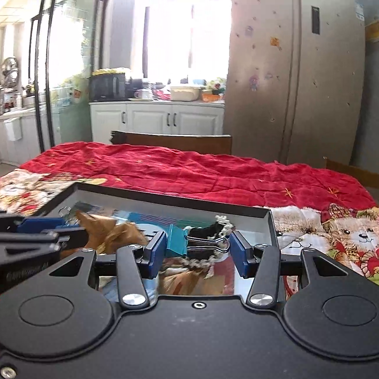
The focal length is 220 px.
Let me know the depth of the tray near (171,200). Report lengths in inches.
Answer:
About 12.3 in.
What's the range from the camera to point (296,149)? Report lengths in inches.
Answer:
About 49.3 in.
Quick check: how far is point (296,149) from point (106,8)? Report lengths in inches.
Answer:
About 97.5 in.
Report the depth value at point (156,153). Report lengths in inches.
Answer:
About 22.1 in.
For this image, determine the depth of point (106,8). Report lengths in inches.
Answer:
About 66.2 in.
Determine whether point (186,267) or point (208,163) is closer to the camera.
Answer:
Point (186,267).
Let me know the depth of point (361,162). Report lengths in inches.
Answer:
About 42.5 in.
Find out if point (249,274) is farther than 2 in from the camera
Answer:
Yes.
